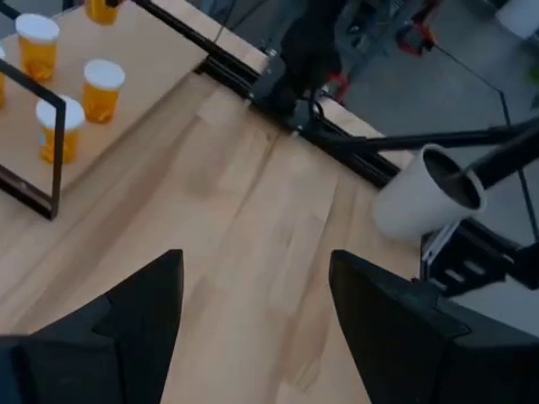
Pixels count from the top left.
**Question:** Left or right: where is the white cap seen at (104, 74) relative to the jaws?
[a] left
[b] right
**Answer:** [a]

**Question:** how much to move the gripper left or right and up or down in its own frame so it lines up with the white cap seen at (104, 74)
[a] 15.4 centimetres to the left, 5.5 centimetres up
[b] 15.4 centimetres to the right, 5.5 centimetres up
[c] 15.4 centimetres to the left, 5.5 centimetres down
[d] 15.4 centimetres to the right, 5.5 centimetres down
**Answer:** [a]

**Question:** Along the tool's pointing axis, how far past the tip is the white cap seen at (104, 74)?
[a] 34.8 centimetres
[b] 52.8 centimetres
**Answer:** [a]

